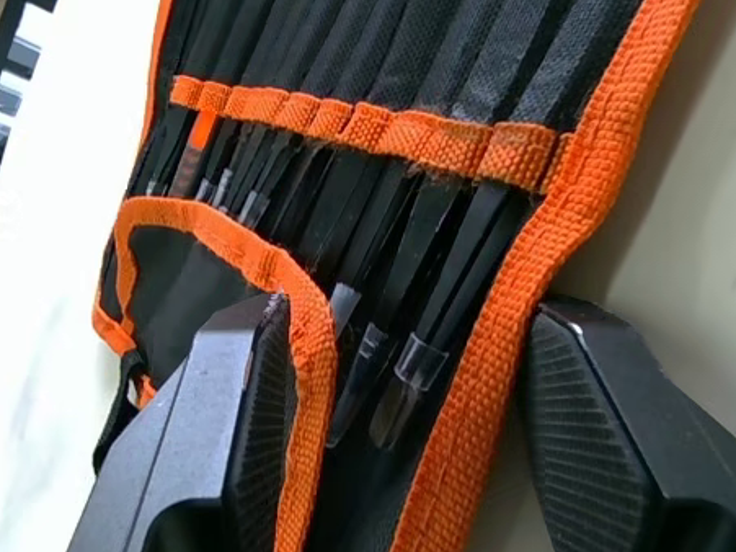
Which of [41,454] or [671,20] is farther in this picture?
[41,454]

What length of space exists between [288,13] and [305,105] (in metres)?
0.040

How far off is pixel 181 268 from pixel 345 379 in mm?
84

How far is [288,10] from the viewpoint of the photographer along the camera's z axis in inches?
6.61

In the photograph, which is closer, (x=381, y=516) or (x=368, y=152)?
(x=381, y=516)

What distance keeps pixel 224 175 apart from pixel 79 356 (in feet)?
0.439

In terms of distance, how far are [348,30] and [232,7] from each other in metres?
0.071

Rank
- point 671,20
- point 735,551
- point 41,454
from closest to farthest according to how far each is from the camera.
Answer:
point 735,551, point 671,20, point 41,454

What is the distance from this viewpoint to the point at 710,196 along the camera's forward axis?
0.283 ft

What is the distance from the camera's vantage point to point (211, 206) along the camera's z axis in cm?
17.2

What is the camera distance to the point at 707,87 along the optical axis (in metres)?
0.088

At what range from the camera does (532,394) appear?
0.086 metres

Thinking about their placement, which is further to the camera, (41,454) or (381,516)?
(41,454)

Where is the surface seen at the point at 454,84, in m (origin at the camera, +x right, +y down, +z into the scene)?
(0.015, -0.033, 0.109)

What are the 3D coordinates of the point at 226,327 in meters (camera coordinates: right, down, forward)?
(-0.018, 0.007, 0.082)

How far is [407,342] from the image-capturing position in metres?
0.103

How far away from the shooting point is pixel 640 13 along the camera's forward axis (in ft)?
0.283

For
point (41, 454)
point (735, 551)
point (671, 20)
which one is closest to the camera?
point (735, 551)

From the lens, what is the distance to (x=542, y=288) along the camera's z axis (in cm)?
8.6

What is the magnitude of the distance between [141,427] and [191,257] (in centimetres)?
11.0

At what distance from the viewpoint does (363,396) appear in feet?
0.355

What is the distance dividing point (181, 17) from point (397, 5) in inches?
4.26

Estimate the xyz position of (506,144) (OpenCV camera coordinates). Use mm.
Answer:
(20, -19, 95)
